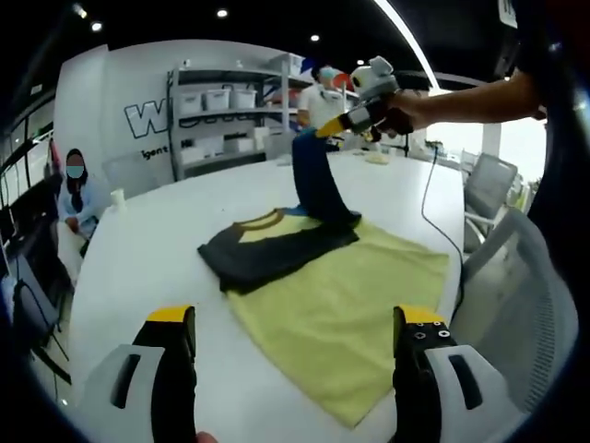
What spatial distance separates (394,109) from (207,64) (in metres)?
2.952

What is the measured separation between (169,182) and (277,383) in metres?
2.703

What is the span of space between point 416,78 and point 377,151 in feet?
12.849

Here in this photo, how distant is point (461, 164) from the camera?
2.427 metres

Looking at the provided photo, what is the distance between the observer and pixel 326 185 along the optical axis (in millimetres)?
367

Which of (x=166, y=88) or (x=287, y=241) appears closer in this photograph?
(x=287, y=241)

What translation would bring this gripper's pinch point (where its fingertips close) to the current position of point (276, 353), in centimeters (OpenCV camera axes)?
(-2.3, 9.8, 6.0)

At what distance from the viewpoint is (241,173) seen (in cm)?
96.8

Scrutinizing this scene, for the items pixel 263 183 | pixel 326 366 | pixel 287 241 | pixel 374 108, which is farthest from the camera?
pixel 263 183

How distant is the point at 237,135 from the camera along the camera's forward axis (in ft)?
8.833

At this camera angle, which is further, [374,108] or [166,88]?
[166,88]

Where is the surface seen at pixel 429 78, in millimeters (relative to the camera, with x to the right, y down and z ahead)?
(3219, -3504, 3031)

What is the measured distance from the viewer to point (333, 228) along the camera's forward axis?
43.0 centimetres

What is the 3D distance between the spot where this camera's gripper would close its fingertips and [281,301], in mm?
146

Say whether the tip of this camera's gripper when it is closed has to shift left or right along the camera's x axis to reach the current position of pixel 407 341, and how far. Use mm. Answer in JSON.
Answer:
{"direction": "right", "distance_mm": 52}

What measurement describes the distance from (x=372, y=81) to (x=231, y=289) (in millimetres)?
402

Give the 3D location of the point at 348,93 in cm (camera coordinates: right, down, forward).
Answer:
(104.0, -268.2, 340.6)

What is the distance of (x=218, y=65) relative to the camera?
199.3 centimetres

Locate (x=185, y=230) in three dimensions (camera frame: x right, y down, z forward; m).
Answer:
(-0.286, 0.023, 0.438)

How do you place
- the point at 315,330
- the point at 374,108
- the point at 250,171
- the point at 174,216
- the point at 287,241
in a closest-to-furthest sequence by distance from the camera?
the point at 315,330 → the point at 374,108 → the point at 287,241 → the point at 174,216 → the point at 250,171

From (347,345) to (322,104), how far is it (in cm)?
178.1

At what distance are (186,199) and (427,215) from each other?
0.819 m

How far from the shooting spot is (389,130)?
323 millimetres

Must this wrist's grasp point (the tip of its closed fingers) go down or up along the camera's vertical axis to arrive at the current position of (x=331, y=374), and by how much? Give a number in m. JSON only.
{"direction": "down", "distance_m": 0.111}

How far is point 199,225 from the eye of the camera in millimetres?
462

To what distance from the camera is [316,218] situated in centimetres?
46.5
